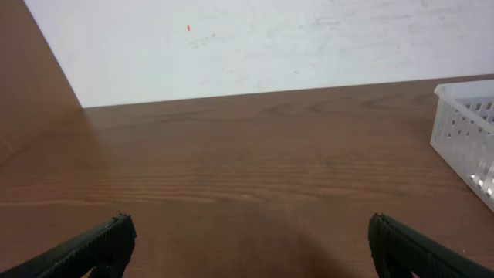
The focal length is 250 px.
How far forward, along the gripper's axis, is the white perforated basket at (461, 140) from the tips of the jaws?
19.5 cm
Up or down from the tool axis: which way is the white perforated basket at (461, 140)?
down
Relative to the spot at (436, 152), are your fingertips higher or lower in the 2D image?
lower
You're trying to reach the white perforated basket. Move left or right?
right
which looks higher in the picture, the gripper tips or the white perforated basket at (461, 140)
the white perforated basket at (461, 140)
